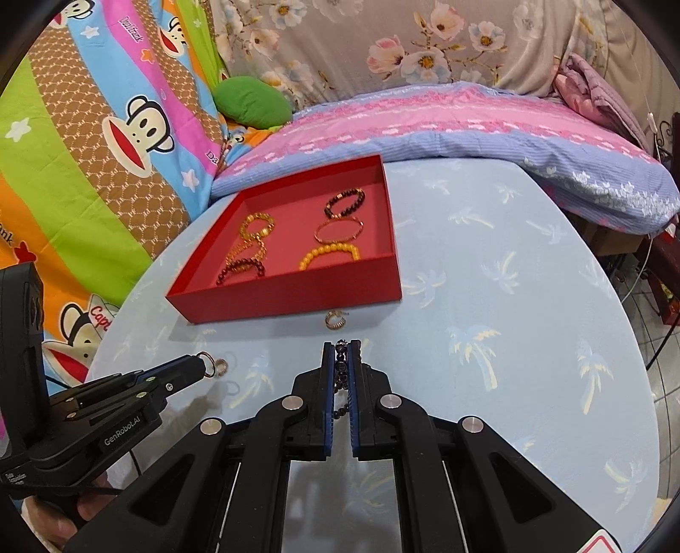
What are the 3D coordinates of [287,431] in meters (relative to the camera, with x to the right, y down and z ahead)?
(-0.016, 0.043, 0.069)

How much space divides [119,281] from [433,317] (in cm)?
51.5

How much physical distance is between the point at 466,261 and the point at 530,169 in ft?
1.02

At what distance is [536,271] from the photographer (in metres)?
0.19

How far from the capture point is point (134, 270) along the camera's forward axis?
391mm

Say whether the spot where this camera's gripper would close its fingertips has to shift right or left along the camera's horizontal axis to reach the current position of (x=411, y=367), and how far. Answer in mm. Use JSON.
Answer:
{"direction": "right", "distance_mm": 48}

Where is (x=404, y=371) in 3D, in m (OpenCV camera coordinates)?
(0.044, 0.059, 0.174)

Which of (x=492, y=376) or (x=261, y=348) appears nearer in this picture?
(x=492, y=376)

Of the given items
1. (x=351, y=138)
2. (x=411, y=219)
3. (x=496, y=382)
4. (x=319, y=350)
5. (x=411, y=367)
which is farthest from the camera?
(x=351, y=138)

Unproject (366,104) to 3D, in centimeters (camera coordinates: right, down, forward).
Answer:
(9.8, -69.6, 83.6)

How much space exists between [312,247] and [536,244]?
0.25 m

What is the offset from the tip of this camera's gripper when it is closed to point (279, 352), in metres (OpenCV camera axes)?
(-0.054, 0.020, 0.087)

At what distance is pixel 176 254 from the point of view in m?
0.43

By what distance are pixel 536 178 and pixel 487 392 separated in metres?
0.43

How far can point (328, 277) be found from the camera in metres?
0.20

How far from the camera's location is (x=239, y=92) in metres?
0.75

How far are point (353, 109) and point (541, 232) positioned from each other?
0.85 m

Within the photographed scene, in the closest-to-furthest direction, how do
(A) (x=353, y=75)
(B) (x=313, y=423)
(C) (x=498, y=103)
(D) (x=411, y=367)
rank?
(B) (x=313, y=423), (D) (x=411, y=367), (C) (x=498, y=103), (A) (x=353, y=75)

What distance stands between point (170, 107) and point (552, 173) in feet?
2.92

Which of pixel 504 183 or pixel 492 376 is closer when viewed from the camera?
pixel 492 376

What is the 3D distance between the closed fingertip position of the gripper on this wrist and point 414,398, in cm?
6.7

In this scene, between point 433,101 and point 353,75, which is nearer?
point 433,101

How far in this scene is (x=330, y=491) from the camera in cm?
12.7

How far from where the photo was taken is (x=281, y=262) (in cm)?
30.4

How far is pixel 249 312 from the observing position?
0.24 m

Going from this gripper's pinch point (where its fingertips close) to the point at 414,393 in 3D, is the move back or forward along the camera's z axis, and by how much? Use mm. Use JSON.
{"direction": "forward", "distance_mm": 32}

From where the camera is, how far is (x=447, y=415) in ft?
0.47
